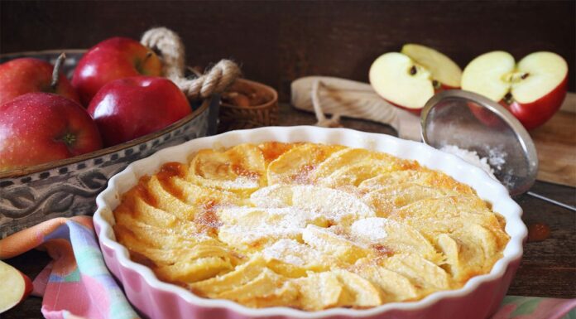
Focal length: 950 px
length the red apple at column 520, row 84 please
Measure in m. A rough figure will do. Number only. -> 0.09
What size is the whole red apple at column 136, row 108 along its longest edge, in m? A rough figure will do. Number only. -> 0.07
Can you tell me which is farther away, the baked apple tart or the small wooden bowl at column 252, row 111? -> small wooden bowl
